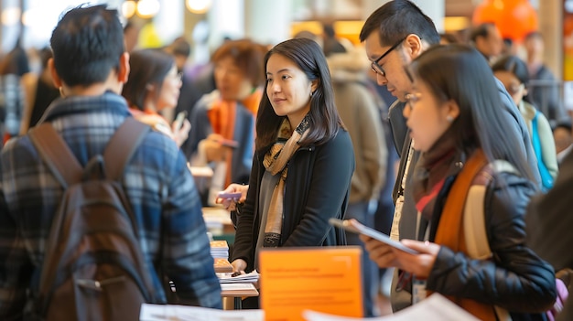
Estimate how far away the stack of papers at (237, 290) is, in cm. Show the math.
Edges: (221, 292), (258, 291)
Physical size ≈ 11.8 cm
Apparent size = √((258 − 221)² + (292 − 291)²) = 37 px
Focal length ≈ 1790 px
Distance from the camera = focal length × physical size ÷ apparent size = 1790 × 11.8 ÷ 37 = 570.9 cm
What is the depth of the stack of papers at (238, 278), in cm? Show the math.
Edges: (217, 277), (259, 276)
Physical size ≈ 13.5 cm
Apparent size = √((259 − 217)² + (277 − 276)²) = 42 px
Distance from the camera = focal length × physical size ÷ apparent size = 1790 × 13.5 ÷ 42 = 575.4 cm
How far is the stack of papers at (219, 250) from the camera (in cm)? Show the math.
Edges: (219, 240), (219, 258)
Physical size ≈ 6.9 cm
Apparent size = 258 − 240 = 18 px
Distance from the camera = focal length × physical size ÷ apparent size = 1790 × 6.9 ÷ 18 = 686.2 cm
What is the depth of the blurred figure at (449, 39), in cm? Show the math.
Edges: (439, 42), (458, 40)
Physical size ≈ 10.2 cm
Apparent size = √((458 − 439)² + (42 − 40)²) = 19 px
Distance from the camera = focal length × physical size ÷ apparent size = 1790 × 10.2 ÷ 19 = 960.9 cm
